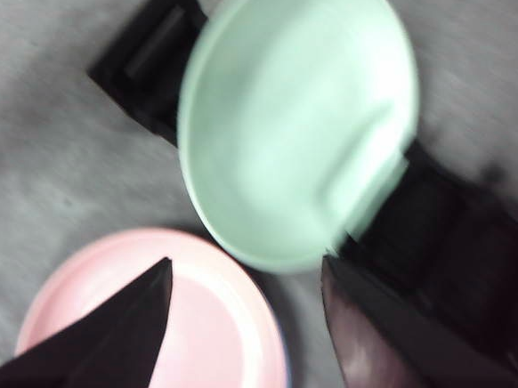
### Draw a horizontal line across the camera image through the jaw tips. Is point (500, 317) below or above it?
below

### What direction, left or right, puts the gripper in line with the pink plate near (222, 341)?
left

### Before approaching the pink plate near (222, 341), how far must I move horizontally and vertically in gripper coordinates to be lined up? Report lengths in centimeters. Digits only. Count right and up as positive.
(-1.8, -16.9)

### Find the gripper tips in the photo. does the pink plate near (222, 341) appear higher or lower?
lower

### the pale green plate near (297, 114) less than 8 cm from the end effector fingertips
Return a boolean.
false

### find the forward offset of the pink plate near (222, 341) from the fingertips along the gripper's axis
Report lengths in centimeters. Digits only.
14.7

